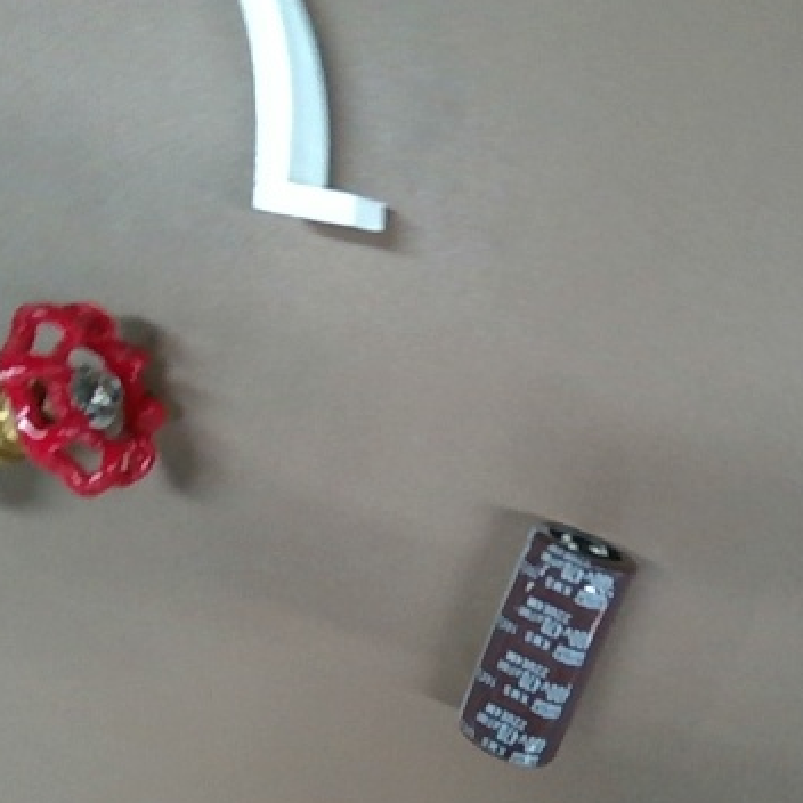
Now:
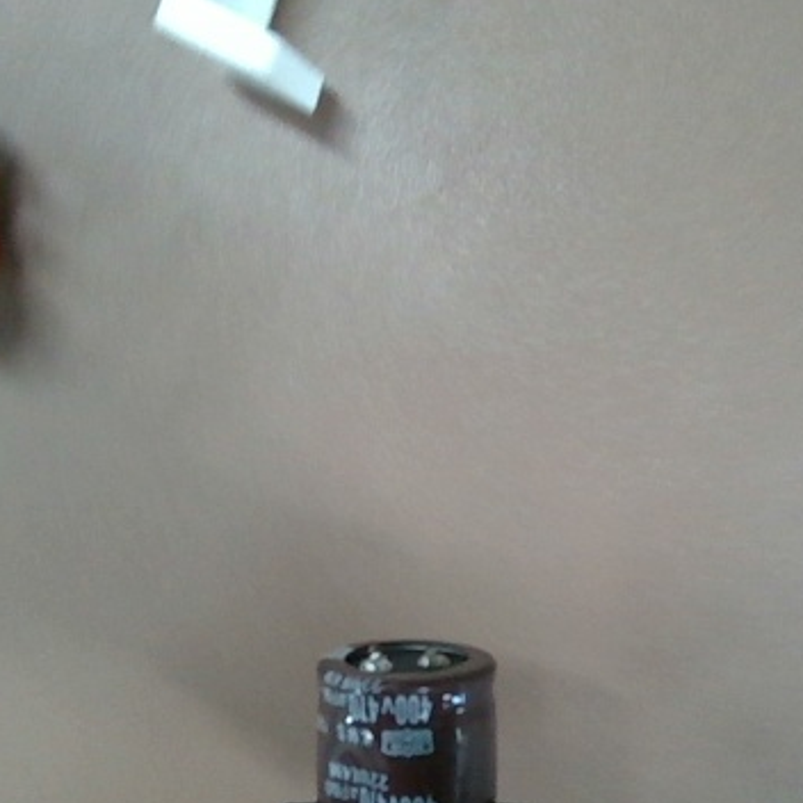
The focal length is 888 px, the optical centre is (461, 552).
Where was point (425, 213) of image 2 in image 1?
[487, 282]
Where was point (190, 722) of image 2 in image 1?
[405, 728]
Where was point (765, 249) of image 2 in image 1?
[766, 233]
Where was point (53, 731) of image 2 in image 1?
[299, 764]
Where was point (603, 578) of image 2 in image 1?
[705, 526]
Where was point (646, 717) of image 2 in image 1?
[769, 626]
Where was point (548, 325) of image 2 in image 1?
[608, 341]
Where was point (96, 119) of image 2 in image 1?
[211, 283]
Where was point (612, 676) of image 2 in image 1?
[733, 601]
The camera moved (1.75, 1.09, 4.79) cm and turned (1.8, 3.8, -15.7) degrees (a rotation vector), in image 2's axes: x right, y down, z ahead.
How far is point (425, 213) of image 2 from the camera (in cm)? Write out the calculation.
In image 1: (487, 282)
Lens distortion: small
Without the rotation = (487, 282) rotated by (-1.8, -3.8, 15.7) degrees = (496, 321)
Parallax in y = 321 - 213 = 108 px
Pixels from centre = 321 - 552 = -231 px
Depth = (focal length × move down - pixels from centre × move ahead) / parallax = (888 × 1.09 - (-231) × 4.79) / 108 = (967.92 - (-1106.49)) / 108 = 2074.41 / 108 = 19.2 cm
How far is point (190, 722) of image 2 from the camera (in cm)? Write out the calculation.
In image 1: (405, 728)
Lens distortion: small
Without the rotation = (405, 728) rotated by (-1.8, -3.8, 15.7) degrees = (296, 728)
Parallax in x = 296 - 190 = 106 px
Pixels from centre = 296 - 461 = -165 px
Depth = (focal length × move right - pixels from centre × move ahead) / parallax = (888 × 1.75 - (-165) × 4.79) / 106 = (1554 - (-790.35)) / 106 = 2344.35 / 106 = 22.1 cm
